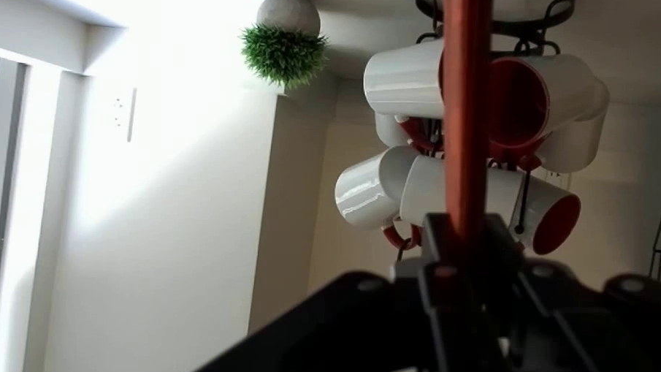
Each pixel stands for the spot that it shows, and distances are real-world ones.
spatial distance pixel [52, 313] to pixel [278, 145] ... 638 millimetres.
spatial distance pixel [213, 92] to pixel [157, 321] ... 486 millimetres.
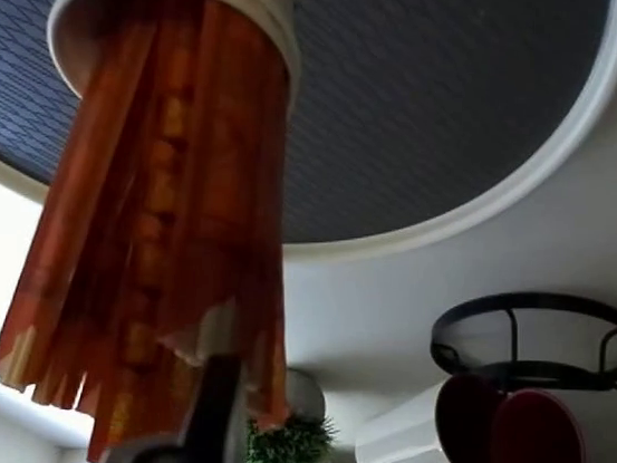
spatial distance pixel [363, 346] to pixel [590, 16] ... 481 millimetres.
spatial distance pixel [422, 100] to pixel [44, 16] ... 217 millimetres.
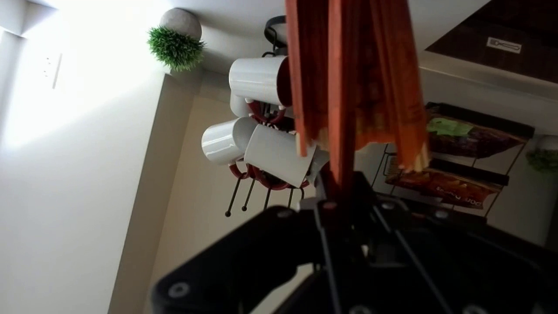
spatial distance pixel [173, 264] to pixel [407, 215] ... 1356 millimetres.
spatial distance pixel [329, 178] to pixel [472, 63] ... 691 millimetres.
